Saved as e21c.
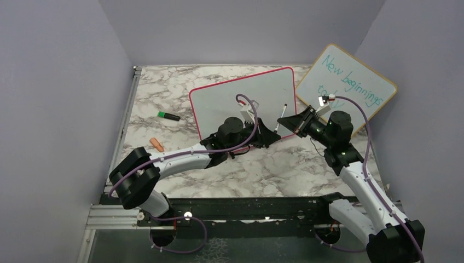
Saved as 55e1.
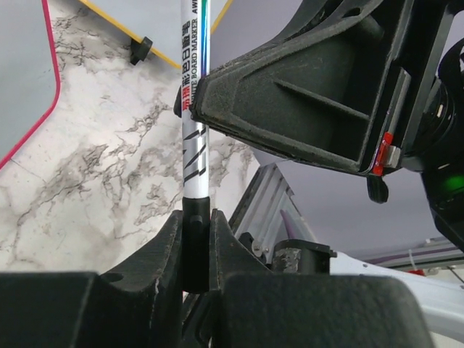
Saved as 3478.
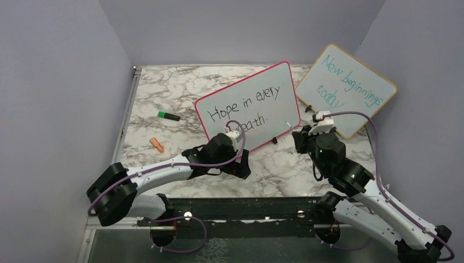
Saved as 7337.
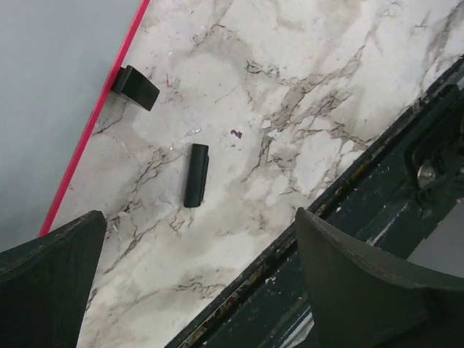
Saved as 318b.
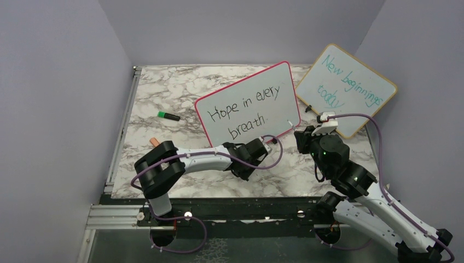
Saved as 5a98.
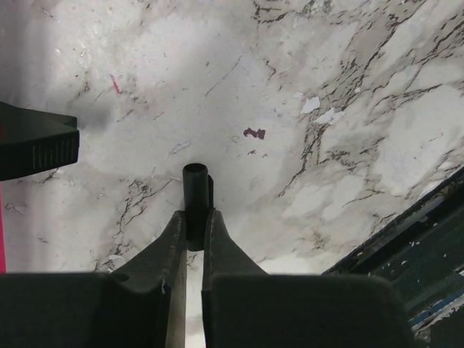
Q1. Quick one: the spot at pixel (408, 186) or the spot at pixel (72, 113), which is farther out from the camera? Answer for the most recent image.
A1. Of the spot at pixel (72, 113) and the spot at pixel (408, 186), the one farther from the camera is the spot at pixel (408, 186).

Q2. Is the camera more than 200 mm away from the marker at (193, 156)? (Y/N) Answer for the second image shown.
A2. N

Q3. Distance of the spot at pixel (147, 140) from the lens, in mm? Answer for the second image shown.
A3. The spot at pixel (147, 140) lies at roughly 425 mm from the camera.

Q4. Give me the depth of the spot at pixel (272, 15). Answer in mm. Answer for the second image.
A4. The distance from the camera to the spot at pixel (272, 15) is 553 mm.

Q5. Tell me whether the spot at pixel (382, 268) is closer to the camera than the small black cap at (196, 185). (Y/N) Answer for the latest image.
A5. N

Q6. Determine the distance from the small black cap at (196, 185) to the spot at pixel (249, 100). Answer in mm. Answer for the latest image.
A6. The 3D distance between the small black cap at (196, 185) and the spot at pixel (249, 100) comes to 42 mm.

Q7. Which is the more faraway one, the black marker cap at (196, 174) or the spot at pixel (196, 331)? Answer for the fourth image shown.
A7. Looking at the black marker cap at (196, 174) and the spot at pixel (196, 331), the one further back is the spot at pixel (196, 331).

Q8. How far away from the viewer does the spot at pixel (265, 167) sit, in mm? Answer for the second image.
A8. Measured from the camera, the spot at pixel (265, 167) is 678 mm away.

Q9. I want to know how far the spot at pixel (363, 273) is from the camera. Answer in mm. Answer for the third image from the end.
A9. The spot at pixel (363, 273) appears at a camera distance of 83 mm.

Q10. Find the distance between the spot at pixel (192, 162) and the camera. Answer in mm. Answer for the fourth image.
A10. Along the camera's viewing axis, the spot at pixel (192, 162) is 203 mm out.

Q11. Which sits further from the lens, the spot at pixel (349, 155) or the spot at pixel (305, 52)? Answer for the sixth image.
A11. Of the spot at pixel (305, 52) and the spot at pixel (349, 155), the camera is farther from the spot at pixel (349, 155).

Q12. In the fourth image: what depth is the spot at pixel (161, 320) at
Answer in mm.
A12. The range from the camera to the spot at pixel (161, 320) is 216 mm.

